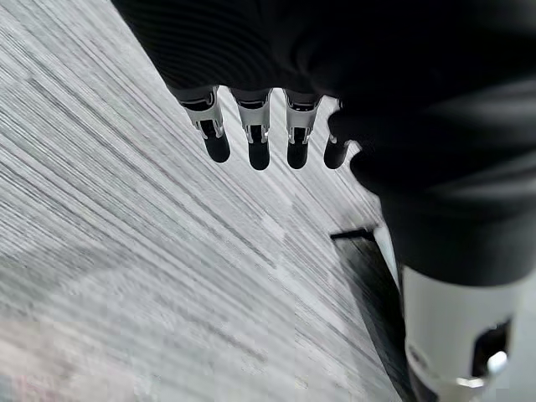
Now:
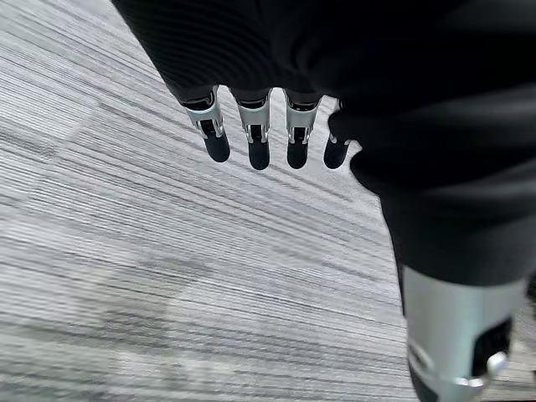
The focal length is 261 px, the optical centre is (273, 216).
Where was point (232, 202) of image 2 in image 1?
[133, 231]
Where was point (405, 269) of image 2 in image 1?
on the gripper
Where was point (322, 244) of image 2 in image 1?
[221, 306]
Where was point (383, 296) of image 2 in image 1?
[265, 383]
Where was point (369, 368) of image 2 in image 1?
out of view
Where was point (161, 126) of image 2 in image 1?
[90, 124]
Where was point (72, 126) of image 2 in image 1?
out of view
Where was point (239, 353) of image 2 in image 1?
out of view
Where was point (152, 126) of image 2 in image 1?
[79, 120]
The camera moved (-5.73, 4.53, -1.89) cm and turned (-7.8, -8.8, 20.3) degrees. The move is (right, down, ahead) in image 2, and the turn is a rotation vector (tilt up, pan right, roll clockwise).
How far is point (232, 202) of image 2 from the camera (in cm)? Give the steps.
In image 1: (133, 231)
Lens distortion: small
Corrected for the turn = (133, 231) rotated by (7.8, 8.8, -20.3) degrees = (188, 234)
Disparity in x = 188 - 232 = -44 px
Pixels from centre = 188 - 273 = -85 px
Depth = (focal length × move right - pixels from centre × move ahead) / disparity = (261 × (-5.73) - (-85) × (-1.89)) / (-44) = (-1495.53 - 160.65) / (-44) = -1656.18 / (-44) = 37.6 cm
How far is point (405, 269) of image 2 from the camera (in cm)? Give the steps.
In image 1: it moves with the camera, so can't triangulate
Depth by eye ≈ 6.9 cm
